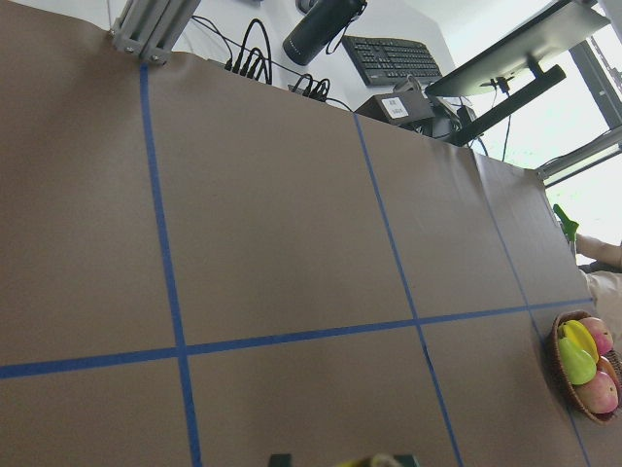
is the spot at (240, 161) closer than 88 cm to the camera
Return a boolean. True
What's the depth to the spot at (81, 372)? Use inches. 15.0 in
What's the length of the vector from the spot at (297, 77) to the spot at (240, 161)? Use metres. 0.377 m
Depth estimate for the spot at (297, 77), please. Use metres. 0.882 m
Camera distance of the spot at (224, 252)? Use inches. 20.2 in
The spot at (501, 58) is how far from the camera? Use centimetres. 102.3 cm
